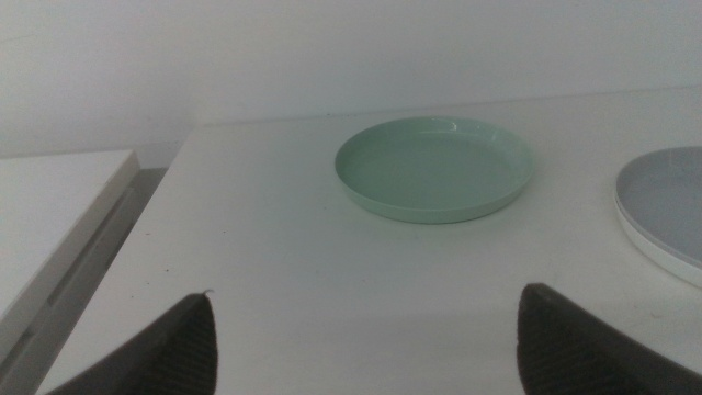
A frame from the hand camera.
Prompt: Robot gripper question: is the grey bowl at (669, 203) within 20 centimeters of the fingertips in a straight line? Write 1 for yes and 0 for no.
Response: 0

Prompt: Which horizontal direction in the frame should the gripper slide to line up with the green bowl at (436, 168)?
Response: Right

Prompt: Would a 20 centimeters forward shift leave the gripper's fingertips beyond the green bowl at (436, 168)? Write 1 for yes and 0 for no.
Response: 0

